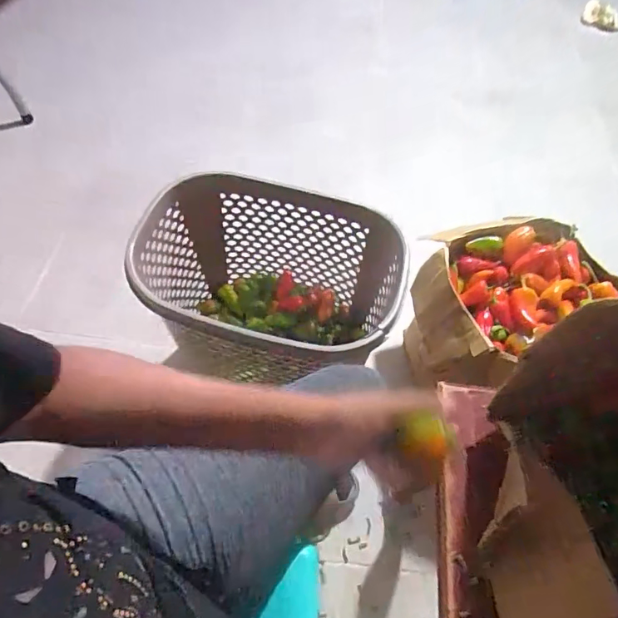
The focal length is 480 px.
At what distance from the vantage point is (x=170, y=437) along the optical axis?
0.39m

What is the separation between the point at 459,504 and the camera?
574 millimetres

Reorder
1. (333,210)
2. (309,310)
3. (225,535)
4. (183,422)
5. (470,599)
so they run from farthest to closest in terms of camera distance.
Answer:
1. (309,310)
2. (333,210)
3. (470,599)
4. (225,535)
5. (183,422)

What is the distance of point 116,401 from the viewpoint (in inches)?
14.51

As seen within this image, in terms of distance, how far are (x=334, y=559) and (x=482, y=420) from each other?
47.3cm

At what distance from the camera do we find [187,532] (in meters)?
0.46

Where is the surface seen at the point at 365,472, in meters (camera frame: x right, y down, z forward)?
(0.111, 0.321, 0.950)

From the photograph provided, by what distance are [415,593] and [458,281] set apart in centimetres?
58.9

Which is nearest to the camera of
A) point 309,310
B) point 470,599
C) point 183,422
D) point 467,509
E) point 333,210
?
point 183,422

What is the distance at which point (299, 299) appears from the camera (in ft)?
3.31

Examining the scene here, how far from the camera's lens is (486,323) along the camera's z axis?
0.88 m

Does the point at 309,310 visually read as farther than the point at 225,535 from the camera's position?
Yes

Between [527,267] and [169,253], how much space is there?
703mm

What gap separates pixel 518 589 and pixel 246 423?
1.168ft

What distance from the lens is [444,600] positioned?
52.9 cm

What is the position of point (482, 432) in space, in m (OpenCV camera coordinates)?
(0.221, 0.158, 0.613)

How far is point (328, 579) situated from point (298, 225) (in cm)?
67.0

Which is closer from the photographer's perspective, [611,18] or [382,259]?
[382,259]

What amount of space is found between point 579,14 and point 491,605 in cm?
271.7

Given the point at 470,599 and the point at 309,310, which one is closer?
the point at 470,599

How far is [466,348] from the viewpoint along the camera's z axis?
84.1 centimetres

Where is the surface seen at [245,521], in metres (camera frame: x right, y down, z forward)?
(-0.062, 0.208, 0.478)

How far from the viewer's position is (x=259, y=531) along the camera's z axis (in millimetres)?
479
